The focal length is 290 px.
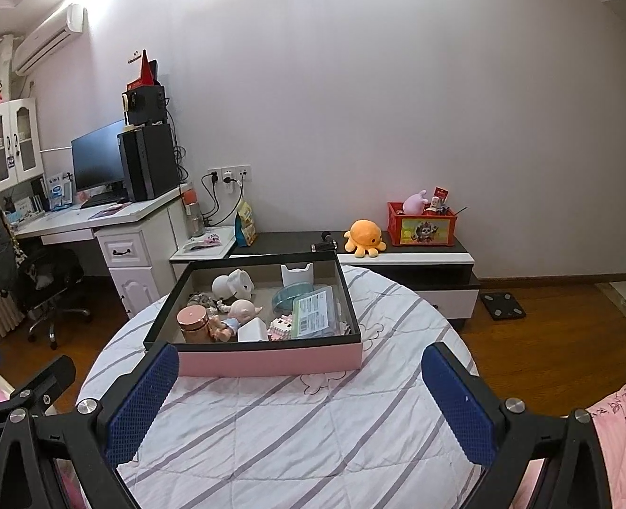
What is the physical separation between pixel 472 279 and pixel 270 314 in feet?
3.87

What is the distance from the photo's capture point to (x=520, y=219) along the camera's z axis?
147.8 cm

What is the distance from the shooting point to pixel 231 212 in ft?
5.22

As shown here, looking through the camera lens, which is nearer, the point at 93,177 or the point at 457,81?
the point at 457,81

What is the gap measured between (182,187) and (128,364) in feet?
4.32

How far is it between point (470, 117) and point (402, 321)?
4.607 feet

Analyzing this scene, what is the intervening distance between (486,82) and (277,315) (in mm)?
1628

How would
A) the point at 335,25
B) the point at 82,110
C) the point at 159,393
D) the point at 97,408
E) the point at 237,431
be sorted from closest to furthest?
the point at 97,408, the point at 159,393, the point at 237,431, the point at 335,25, the point at 82,110

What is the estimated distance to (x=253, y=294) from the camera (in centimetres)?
51.1

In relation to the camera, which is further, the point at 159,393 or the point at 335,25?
the point at 335,25

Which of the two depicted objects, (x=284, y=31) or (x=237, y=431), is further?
(x=284, y=31)

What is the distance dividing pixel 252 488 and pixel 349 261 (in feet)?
3.65

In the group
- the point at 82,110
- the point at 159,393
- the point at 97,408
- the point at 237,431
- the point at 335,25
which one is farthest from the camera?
the point at 82,110

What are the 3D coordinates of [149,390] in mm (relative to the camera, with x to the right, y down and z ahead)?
(-54, 45, 78)

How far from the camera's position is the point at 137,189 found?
122.1cm

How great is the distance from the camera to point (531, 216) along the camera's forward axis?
1.46 m

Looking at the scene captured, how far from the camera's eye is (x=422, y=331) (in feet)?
1.30

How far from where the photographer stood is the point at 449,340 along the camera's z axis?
0.38 metres

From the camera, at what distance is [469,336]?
4.295ft

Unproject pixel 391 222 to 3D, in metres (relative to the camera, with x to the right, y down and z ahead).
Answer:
(0.402, -0.161, 1.438)

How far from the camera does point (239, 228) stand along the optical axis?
143.4 centimetres

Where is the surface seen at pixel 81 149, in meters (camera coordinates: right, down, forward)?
(-1.434, -0.677, 1.304)

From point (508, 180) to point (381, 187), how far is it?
0.80 meters
